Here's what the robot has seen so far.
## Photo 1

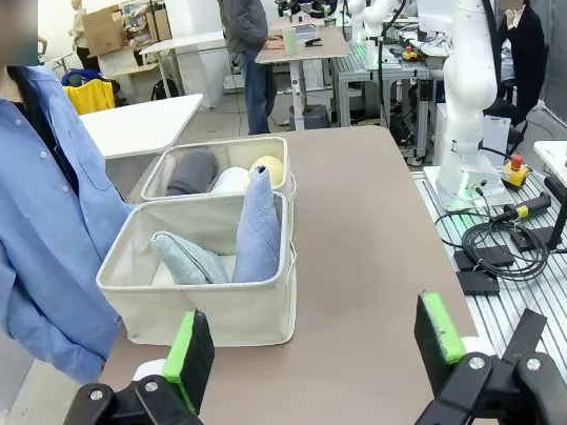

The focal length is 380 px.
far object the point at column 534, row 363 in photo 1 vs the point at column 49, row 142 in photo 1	The point at column 49, row 142 in photo 1.
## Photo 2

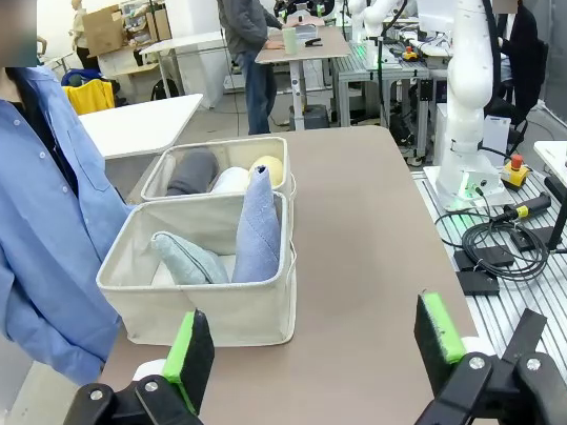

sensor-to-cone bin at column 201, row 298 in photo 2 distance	19.6 inches.
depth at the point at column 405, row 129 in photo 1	108.9 inches.
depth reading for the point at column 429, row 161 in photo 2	105.1 inches.
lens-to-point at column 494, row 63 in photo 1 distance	32.4 inches.
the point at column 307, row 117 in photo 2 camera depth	118.9 inches.
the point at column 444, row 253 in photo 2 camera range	26.7 inches.
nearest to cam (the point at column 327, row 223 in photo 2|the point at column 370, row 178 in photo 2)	The point at column 327, row 223 in photo 2.
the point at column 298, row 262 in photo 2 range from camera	27.8 inches.
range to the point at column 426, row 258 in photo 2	26.6 inches.
